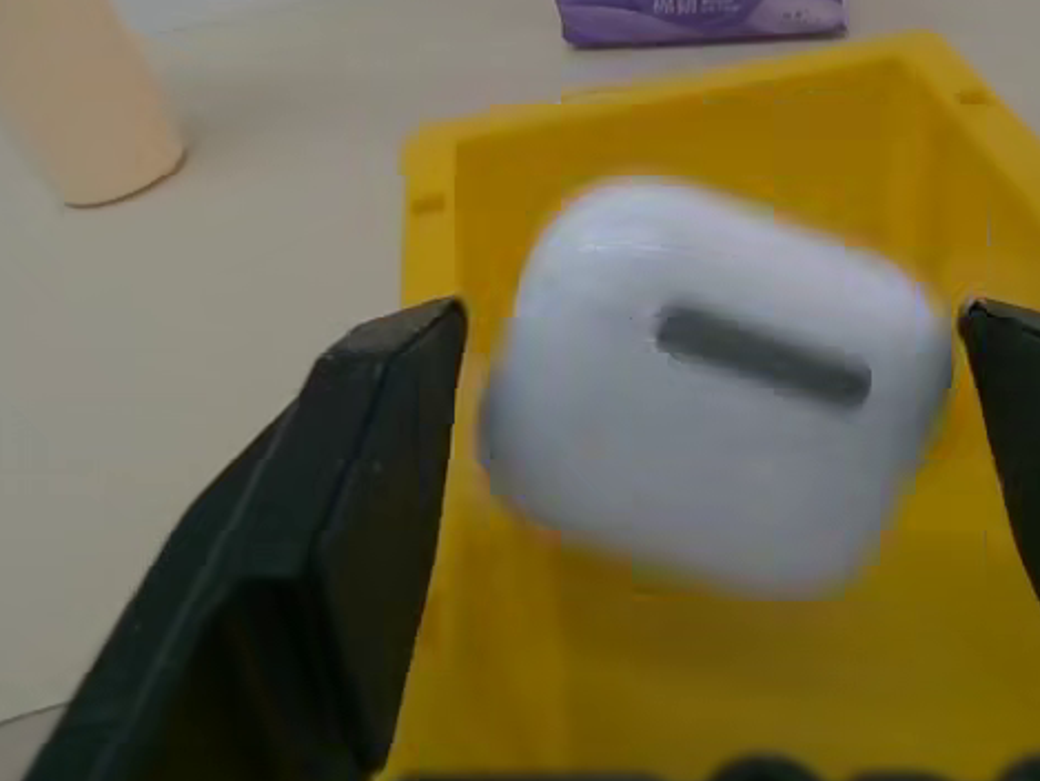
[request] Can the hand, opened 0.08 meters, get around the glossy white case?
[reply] yep
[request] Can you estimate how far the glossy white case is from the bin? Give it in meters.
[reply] ~0.08 meters
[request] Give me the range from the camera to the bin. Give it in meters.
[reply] ~0.14 meters
